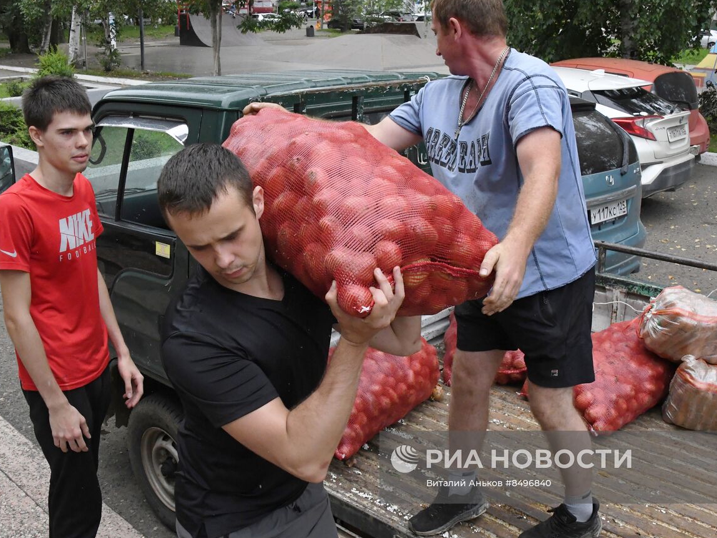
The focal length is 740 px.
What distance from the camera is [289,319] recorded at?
6.54 ft

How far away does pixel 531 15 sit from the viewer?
1299cm

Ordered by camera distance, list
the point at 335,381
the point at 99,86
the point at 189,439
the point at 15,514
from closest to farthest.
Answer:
the point at 335,381, the point at 189,439, the point at 15,514, the point at 99,86

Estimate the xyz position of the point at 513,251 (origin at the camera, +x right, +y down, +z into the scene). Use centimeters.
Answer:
(45, -5, 212)

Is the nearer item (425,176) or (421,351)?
(425,176)

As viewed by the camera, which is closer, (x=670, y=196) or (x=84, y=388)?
(x=84, y=388)

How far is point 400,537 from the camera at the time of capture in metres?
2.70

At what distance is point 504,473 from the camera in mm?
3235

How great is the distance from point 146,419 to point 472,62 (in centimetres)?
227

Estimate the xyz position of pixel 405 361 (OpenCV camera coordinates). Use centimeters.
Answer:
(22, 44, 353)

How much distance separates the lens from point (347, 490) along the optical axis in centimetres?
304

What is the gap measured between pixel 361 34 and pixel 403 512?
113 feet

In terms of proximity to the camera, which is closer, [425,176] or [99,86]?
[425,176]

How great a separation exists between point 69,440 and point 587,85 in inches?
308

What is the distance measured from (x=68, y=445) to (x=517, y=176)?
199 centimetres

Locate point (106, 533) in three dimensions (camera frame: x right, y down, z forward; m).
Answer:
(-1.29, 1.35, 3.86)

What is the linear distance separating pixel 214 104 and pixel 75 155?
27.3 inches

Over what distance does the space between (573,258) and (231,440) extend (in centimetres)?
139

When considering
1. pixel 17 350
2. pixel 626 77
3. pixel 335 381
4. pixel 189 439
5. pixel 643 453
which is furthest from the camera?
pixel 626 77

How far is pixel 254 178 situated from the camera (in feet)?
6.99

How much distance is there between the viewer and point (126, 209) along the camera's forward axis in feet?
13.0

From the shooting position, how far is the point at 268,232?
2067 mm

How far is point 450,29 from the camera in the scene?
2635 millimetres
